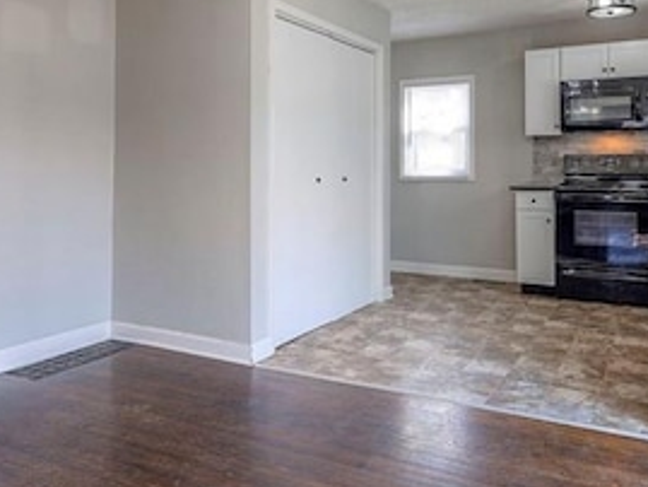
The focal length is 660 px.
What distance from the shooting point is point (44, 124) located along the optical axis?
391 centimetres

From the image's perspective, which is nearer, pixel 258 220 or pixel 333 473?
pixel 333 473

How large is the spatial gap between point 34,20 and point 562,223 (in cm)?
441

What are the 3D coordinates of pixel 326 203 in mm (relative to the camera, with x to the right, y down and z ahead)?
(12, -315, 4831)

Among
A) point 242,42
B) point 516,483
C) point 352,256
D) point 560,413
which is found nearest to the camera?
point 516,483

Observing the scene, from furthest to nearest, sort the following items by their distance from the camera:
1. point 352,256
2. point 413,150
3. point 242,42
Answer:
point 413,150, point 352,256, point 242,42

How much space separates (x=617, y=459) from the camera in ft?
8.98

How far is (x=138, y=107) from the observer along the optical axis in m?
4.26

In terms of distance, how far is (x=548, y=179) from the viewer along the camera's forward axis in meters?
6.35

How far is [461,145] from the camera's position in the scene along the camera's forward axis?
679 cm

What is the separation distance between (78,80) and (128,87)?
0.33 m

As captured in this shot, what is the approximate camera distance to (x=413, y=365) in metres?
3.94

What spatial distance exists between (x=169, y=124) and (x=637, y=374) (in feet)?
10.2

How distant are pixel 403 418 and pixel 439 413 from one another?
18 cm

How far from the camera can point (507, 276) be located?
6.63 metres

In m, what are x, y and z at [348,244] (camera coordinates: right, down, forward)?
(0.18, -0.02, 5.18)

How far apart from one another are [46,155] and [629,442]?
3442 mm

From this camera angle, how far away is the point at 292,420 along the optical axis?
3.14 m

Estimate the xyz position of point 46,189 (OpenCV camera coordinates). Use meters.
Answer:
(-1.70, -0.35, 3.97)

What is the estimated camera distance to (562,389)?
11.6ft

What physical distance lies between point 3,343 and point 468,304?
11.5 ft

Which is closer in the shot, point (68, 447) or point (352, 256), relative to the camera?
point (68, 447)
